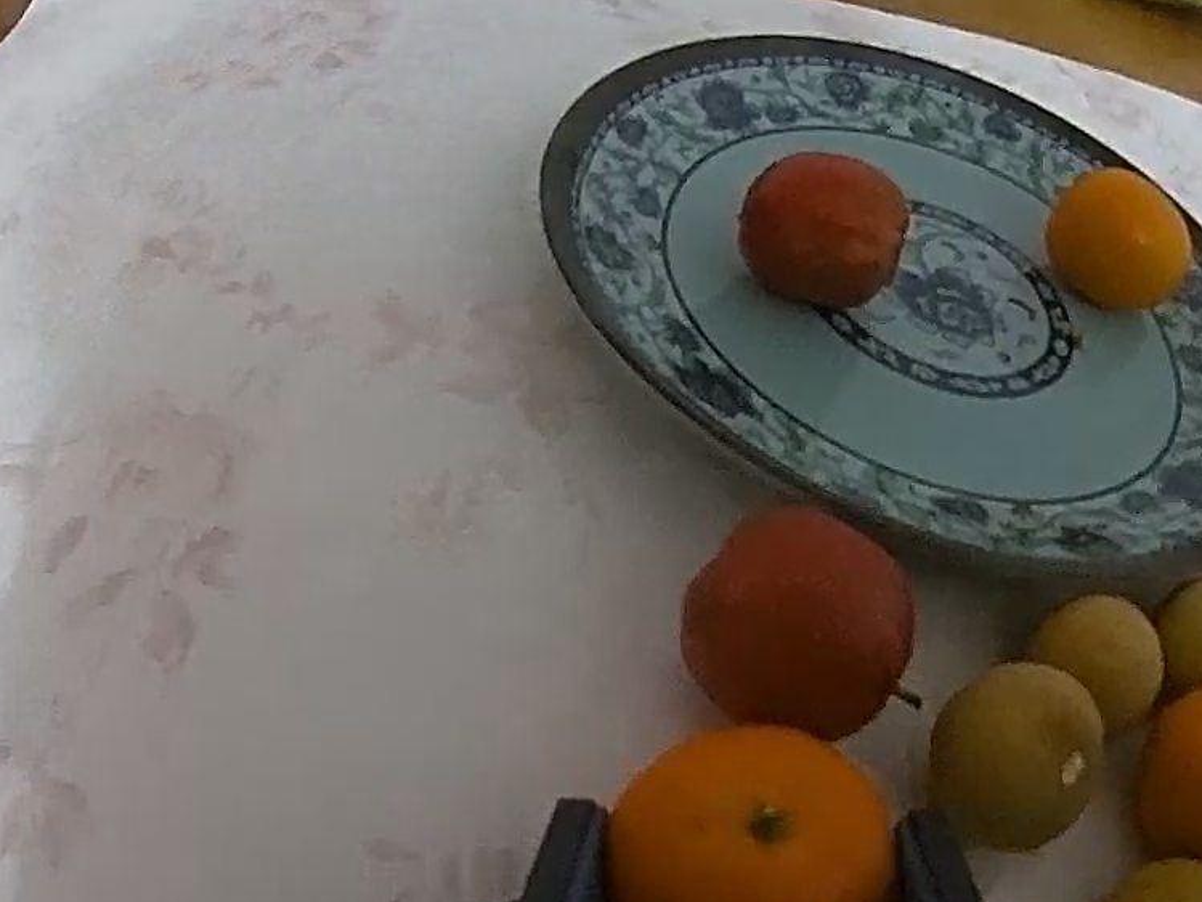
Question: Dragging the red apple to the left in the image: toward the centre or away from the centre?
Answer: toward the centre

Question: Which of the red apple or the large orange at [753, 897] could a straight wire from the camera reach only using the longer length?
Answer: the red apple

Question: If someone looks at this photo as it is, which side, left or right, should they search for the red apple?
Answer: right

